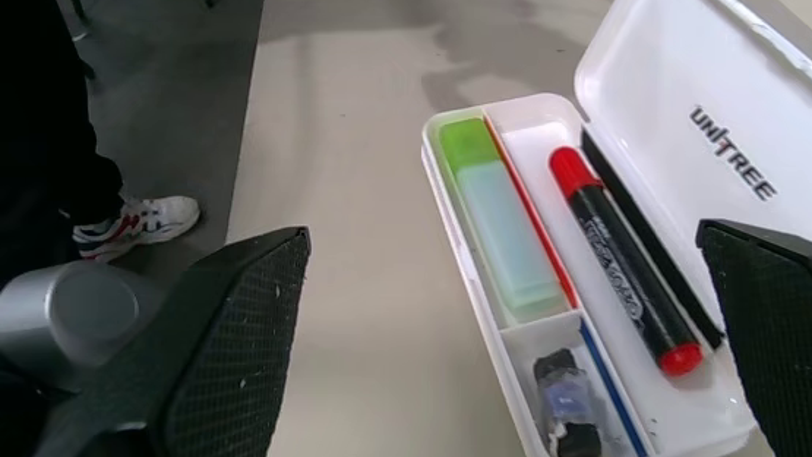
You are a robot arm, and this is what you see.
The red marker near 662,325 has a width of 17 mm.
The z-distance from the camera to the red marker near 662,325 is 218 mm.
